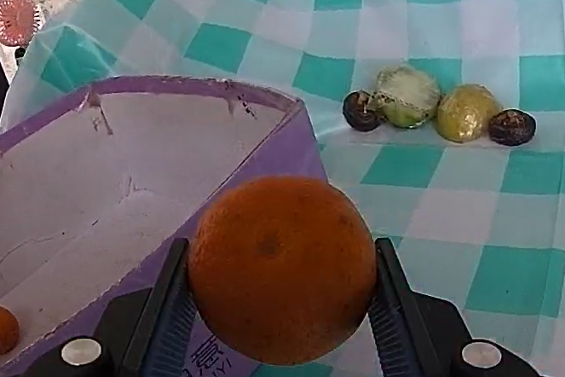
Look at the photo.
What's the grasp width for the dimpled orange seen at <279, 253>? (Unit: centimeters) 3.8 cm
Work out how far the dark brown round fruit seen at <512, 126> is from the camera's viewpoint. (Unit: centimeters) 39.8 cm
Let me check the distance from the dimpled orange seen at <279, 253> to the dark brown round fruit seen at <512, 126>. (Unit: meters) 0.355 m
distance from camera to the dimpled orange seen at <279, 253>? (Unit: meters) 0.097 m
